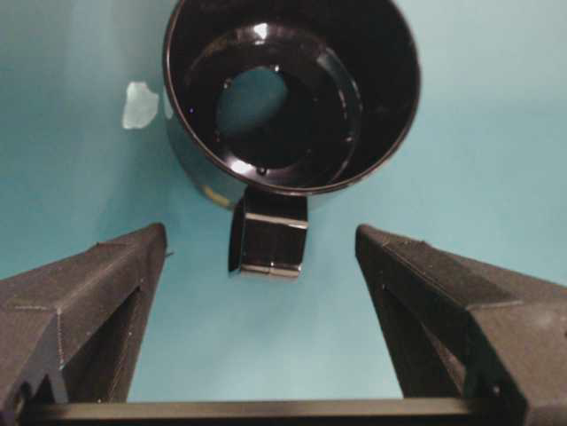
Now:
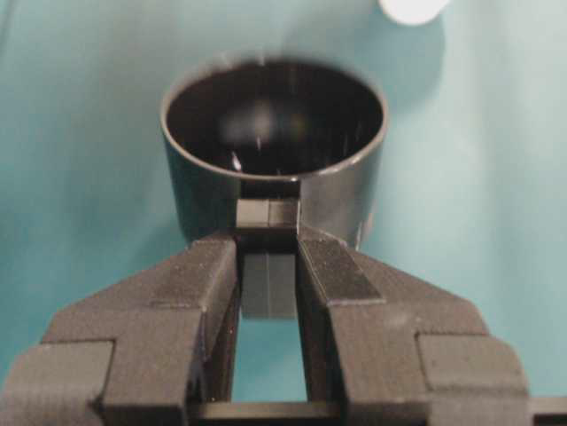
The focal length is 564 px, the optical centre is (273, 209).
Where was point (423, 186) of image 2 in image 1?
out of view
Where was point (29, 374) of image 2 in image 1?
out of view
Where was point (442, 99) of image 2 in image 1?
out of view
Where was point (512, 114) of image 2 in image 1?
out of view
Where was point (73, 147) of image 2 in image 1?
out of view
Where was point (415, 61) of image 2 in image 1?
out of view
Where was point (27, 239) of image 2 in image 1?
out of view
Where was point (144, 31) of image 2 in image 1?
out of view
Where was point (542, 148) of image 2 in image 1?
out of view
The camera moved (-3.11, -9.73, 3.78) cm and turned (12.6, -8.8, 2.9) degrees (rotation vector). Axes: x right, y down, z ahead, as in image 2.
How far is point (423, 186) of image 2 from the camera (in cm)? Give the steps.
Same point in image 1: out of view, so can't triangulate
Depth by eye ≈ 23.1 cm
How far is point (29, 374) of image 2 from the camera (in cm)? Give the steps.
Same point in image 1: out of view, so can't triangulate
Depth by eye ≈ 7.3 cm
